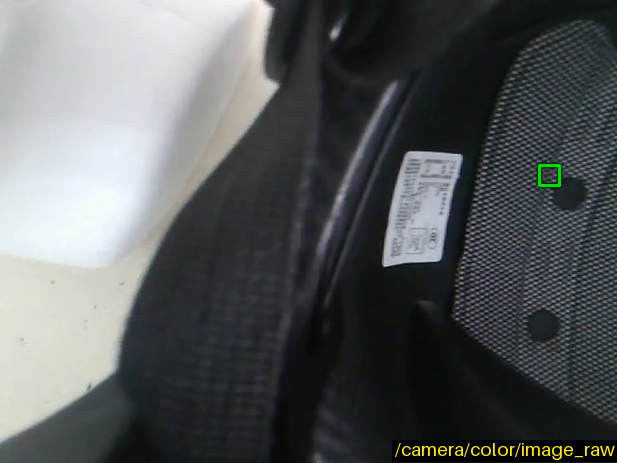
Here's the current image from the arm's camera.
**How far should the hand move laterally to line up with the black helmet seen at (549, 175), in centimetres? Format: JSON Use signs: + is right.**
{"right_cm": 9.0}

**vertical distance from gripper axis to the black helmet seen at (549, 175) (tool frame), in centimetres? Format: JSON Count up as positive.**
{"up_cm": 2.3}

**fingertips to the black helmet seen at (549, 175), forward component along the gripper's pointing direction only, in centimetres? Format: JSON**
{"answer_cm": 6.6}

